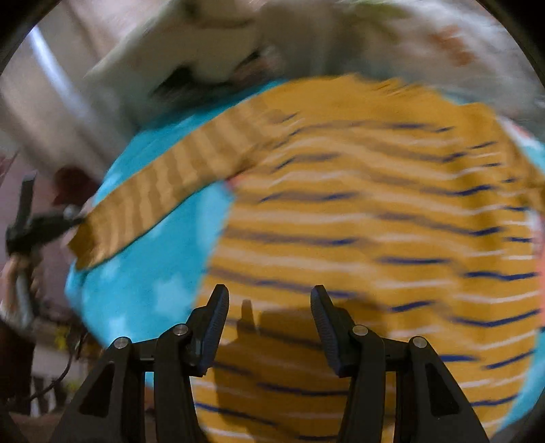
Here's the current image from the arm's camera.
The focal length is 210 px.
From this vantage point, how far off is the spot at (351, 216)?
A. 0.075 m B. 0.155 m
B
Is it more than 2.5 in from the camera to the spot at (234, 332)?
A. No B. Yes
B
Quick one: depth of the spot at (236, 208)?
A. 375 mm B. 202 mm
B
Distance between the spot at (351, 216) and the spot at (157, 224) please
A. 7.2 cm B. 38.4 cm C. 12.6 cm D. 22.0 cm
D
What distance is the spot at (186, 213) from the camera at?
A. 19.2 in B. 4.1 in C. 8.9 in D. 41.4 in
C
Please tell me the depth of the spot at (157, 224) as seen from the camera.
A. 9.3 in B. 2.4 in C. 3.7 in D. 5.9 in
A
